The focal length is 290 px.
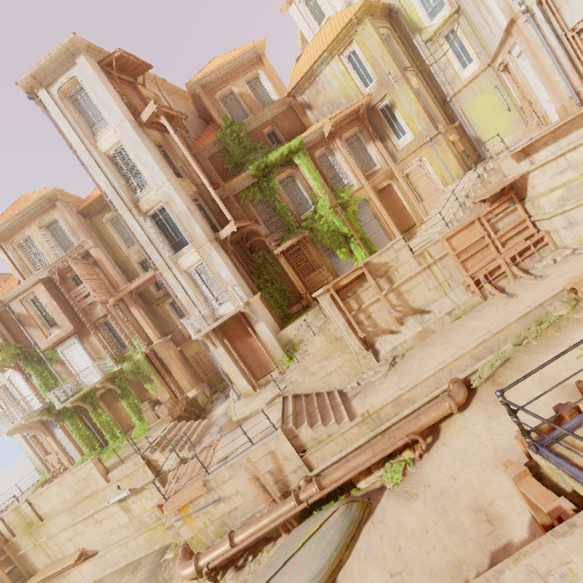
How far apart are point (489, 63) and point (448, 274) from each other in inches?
513

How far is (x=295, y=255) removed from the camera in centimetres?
1878

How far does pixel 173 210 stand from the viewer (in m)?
15.9

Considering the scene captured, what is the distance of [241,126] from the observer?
1994 centimetres

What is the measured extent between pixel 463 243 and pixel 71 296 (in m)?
24.3

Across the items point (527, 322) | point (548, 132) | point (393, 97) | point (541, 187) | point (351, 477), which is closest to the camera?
point (351, 477)

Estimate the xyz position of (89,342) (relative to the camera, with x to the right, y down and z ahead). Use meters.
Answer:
(-14.14, 3.61, 20.42)

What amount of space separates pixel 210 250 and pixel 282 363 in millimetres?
7311

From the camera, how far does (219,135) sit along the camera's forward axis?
773 inches

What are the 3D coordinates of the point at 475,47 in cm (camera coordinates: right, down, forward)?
(1079, -1433, 1714)

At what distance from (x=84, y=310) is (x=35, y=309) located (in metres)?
3.09

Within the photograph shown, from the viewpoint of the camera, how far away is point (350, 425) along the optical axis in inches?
433

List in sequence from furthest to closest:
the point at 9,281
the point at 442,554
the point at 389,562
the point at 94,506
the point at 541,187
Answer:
the point at 9,281 → the point at 94,506 → the point at 541,187 → the point at 389,562 → the point at 442,554

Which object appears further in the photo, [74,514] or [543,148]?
[74,514]

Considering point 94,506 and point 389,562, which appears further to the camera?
point 94,506

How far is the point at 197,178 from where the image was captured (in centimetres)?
1831

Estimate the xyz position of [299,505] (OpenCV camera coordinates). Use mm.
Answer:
(272, 7500, 10234)

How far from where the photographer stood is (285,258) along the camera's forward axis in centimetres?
1855

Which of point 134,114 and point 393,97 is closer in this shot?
point 134,114

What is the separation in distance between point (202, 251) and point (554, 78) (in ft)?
57.8

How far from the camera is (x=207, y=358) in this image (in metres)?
21.9

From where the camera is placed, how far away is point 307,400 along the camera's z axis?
44.7ft

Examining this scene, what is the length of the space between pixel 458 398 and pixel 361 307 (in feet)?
17.4
